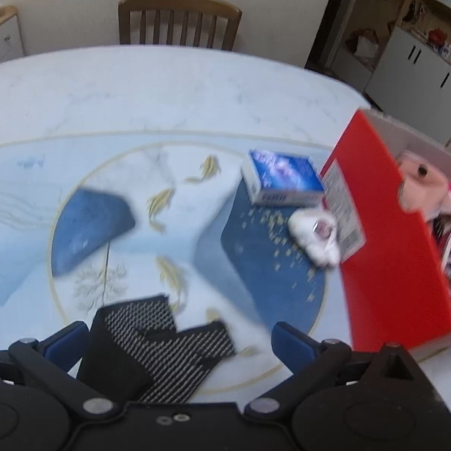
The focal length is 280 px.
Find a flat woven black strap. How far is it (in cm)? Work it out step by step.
Position in the image: (151, 353)
Edges: (91, 325), (205, 379)
Size in the image = √((205 - 91)² + (379 - 325)²) = 126 px
True size ≈ 8.1 cm
Distance from the camera = focal length · true size / size in the image = 280 · 8.1 / 126 = 18.0 cm
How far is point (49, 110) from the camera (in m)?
0.293
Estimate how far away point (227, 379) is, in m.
0.178
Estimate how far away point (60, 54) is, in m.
0.379
